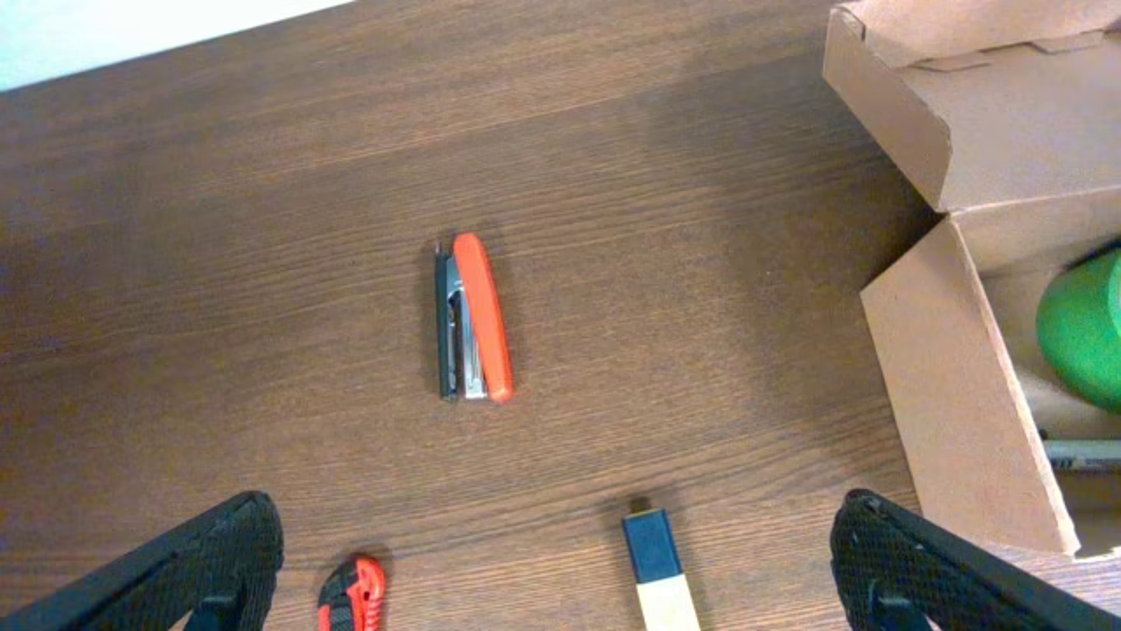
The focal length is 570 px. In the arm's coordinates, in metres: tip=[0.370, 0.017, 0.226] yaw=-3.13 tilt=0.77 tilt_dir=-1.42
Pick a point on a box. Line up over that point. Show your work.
Box: pixel (974, 79)
Going straight down, the gripper lands at: (617, 504)
Offset right in the image ≈ 0.189 m
Offset up in the image ≈ 0.207 m
Image right, in the arm's axes = (cos(yaw), sin(yaw)) = (cos(-3.13), sin(-3.13)) = (-1.000, -0.012)
Image up, in the arm's axes = (-sin(yaw), cos(yaw)) = (0.012, -1.000)
Move = offset right × image right + offset up × image up = 0.189 × (-1.000, -0.012) + 0.207 × (0.012, -1.000) = (-0.187, -0.209) m
New position = tip + move = (0.370, 0.017) + (-0.187, -0.209) = (0.183, -0.192) m
Length of the move = √((-0.187)² + (-0.209)²) = 0.280 m
Already lined up (within 0.02 m)? 0.280 ≥ 0.02, so no
